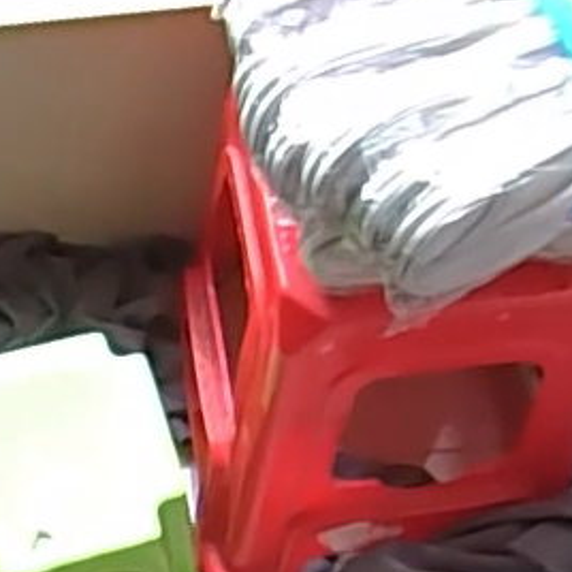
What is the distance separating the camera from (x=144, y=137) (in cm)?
124.4

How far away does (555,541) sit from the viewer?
1.148 m

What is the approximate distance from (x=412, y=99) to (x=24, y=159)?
0.620m

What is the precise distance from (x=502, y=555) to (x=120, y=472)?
0.371 meters

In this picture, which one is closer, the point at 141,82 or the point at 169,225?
the point at 141,82

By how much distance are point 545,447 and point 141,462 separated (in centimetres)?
38.6

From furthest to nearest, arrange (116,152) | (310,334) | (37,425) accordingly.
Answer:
1. (116,152)
2. (37,425)
3. (310,334)

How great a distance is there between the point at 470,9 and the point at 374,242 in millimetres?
177

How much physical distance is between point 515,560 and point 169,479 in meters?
0.335

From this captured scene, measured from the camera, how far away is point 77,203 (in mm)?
1349

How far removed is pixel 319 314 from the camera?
941mm

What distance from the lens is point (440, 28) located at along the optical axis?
815 millimetres

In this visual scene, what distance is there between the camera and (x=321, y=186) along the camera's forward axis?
30.70 inches

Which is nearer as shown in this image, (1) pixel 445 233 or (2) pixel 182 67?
(1) pixel 445 233

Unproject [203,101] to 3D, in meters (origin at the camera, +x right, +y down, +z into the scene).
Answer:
(-0.081, -0.181, 1.179)

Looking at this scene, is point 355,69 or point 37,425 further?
point 37,425

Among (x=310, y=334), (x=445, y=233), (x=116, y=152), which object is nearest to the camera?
(x=445, y=233)

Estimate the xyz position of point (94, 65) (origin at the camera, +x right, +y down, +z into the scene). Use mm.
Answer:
(-183, -212, 1144)

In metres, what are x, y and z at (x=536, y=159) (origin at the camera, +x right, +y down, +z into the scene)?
(0.154, -0.078, 0.754)

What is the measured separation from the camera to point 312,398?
1.032 meters

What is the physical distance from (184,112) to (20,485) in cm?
39.9

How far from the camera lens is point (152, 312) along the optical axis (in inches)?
53.03

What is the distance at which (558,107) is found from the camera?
2.580ft
